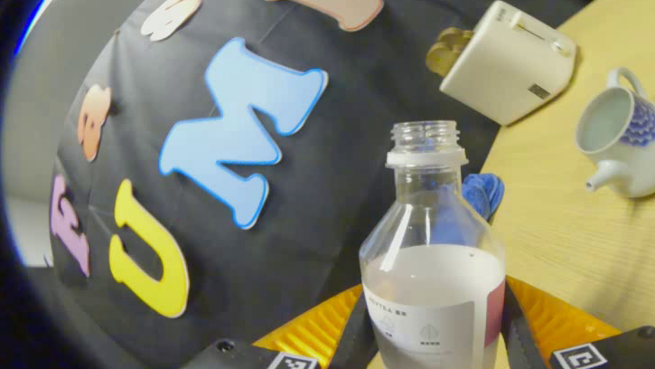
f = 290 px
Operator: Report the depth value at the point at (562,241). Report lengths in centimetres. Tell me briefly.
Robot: It's roughly 21.4 centimeters from the lens.
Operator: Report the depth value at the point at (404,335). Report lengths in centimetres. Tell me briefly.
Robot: It's roughly 10.0 centimeters from the lens.
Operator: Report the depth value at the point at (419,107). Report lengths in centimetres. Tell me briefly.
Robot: It's roughly 55.7 centimeters from the lens.
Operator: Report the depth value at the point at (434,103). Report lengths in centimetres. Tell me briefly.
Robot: It's roughly 55.3 centimeters from the lens.
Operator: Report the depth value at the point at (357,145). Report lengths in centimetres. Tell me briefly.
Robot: It's roughly 56.8 centimeters from the lens.
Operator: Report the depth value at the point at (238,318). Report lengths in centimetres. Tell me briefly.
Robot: It's roughly 60.0 centimeters from the lens.
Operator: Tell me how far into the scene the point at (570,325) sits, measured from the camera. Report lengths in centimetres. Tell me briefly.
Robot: Estimated at 6.6 centimeters.
